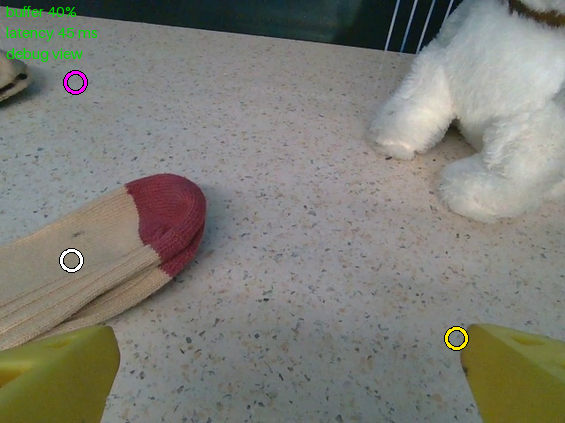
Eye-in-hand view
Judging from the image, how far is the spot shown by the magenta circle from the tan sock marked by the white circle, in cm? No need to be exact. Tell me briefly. That's roughly 21 cm.
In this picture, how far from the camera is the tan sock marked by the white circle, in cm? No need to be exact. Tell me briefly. It's roughly 19 cm from the lens.
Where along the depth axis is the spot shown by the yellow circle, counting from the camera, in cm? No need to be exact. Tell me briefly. 17 cm or so.
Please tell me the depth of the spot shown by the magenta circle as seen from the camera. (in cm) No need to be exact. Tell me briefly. 32 cm from the camera.
